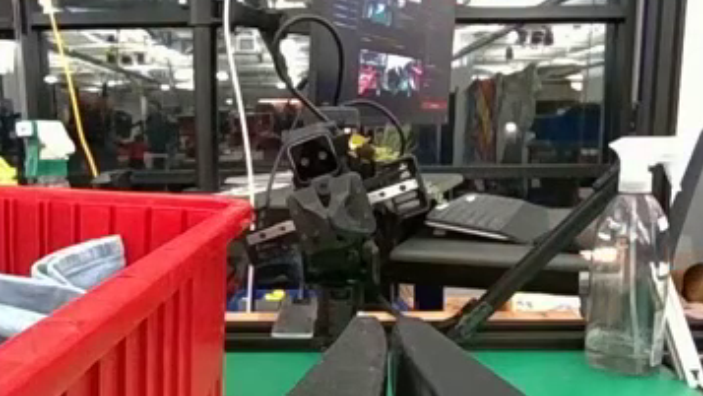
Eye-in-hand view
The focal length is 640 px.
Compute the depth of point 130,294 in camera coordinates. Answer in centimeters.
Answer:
25.3 centimeters
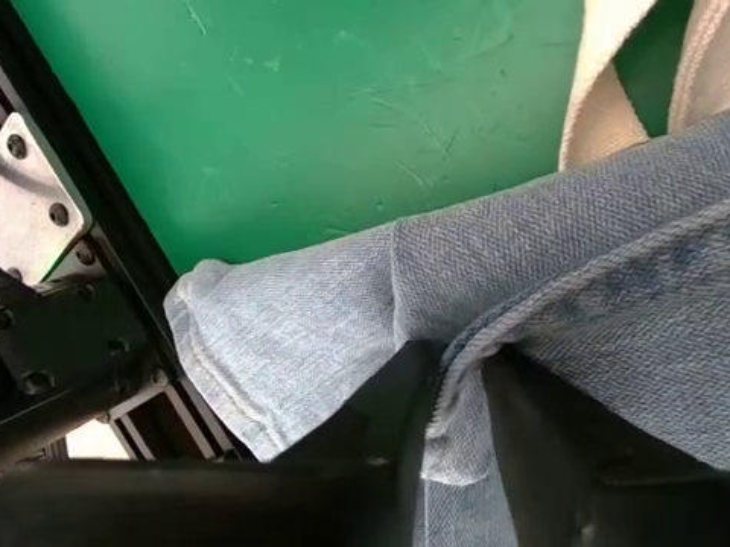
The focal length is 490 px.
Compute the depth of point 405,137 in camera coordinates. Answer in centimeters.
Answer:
14.5 centimeters
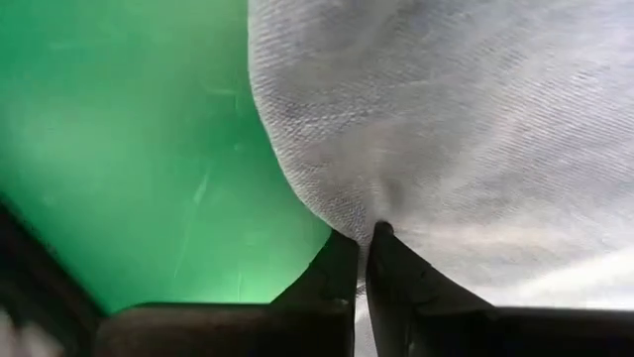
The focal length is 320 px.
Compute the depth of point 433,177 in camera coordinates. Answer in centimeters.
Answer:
10.3 centimeters
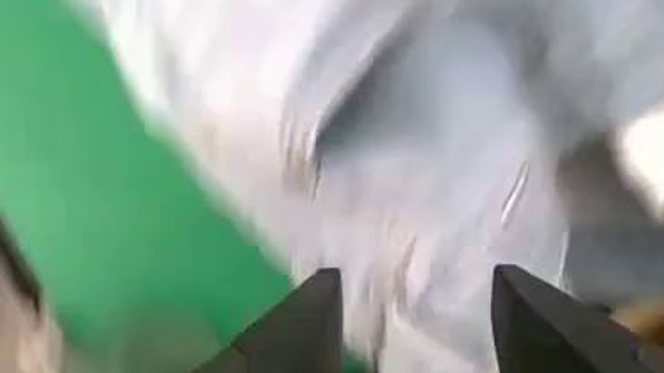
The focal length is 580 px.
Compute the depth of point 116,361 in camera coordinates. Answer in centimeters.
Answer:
33.5 centimeters
